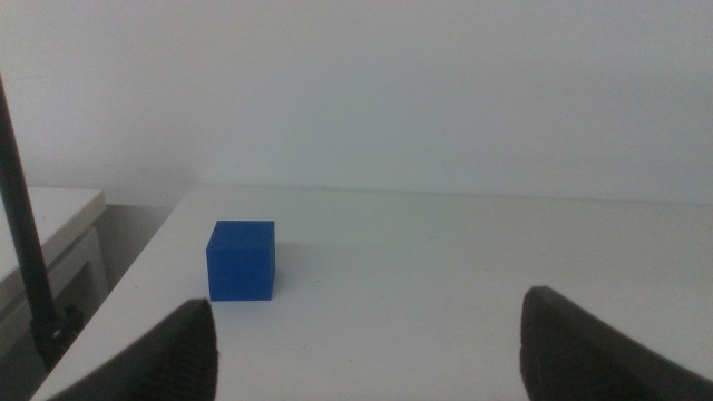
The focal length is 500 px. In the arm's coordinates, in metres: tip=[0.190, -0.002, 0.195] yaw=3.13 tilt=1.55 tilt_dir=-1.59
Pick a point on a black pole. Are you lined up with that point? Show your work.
Black pole: at (25, 238)
Going straight down, the gripper lands: below the picture
Error right in the picture ≈ -0.286 m
Error up in the picture ≈ 0.302 m
Picture right, in the arm's axes = (cos(yaw), sin(yaw)) = (cos(3.13), sin(3.13)) = (-1.000, 0.012)
Picture up, in the arm's axes = (-sin(yaw), cos(yaw)) = (-0.012, -1.000)
Move = error right × picture right + error up × picture up = -0.286 × (-1.000, 0.012) + 0.302 × (-0.012, -1.000) = (0.282, -0.305) m
Goal = tip + move = (0.190, -0.002) + (0.282, -0.305) = (0.472, -0.307) m
Distance to move = √(0.282² + (-0.305)²) = 0.415 m
Lined up (within 0.02 m)? 0.415 ≥ 0.02, so no
